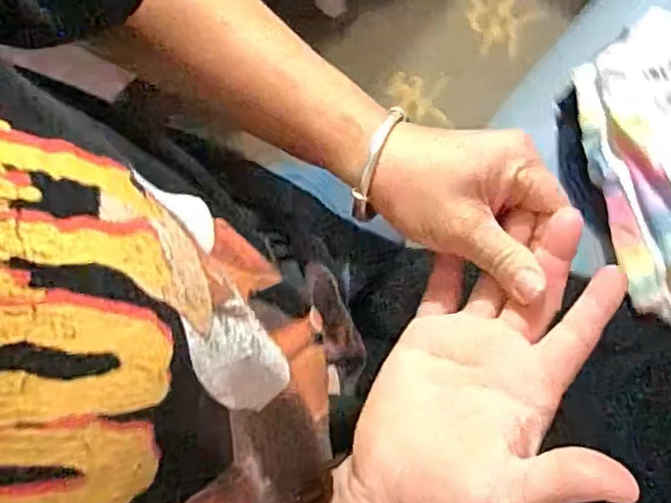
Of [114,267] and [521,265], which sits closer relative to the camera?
[114,267]

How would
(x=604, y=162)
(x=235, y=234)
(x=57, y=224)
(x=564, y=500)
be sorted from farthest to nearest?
(x=604, y=162) > (x=235, y=234) > (x=564, y=500) > (x=57, y=224)

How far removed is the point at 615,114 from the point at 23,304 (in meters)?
0.551

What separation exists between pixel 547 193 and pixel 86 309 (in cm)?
20.6

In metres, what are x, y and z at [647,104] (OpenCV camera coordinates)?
(0.299, -0.139, 0.561)

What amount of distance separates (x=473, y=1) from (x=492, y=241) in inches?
43.30

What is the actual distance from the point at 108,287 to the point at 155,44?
0.163 meters

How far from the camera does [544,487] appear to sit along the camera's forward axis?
0.255m

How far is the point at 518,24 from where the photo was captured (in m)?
1.250

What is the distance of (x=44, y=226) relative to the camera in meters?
0.165

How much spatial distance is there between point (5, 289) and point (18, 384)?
0.83 inches

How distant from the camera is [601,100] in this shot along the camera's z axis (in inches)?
22.74

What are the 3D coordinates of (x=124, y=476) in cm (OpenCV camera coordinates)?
(-5.0, 5.4, 17.9)

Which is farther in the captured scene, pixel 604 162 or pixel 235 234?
pixel 604 162

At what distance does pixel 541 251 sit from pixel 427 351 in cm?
7.2

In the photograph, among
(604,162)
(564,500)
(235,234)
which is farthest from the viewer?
(604,162)

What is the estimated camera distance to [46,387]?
0.534 feet

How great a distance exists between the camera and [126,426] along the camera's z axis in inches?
6.92

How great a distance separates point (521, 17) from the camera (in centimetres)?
124.6

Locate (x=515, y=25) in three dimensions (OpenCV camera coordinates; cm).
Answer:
(37.6, -47.0, 124.6)

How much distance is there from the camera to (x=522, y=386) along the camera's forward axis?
11.24 inches

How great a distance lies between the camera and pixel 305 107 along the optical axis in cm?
30.7

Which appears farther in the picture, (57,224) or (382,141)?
(382,141)
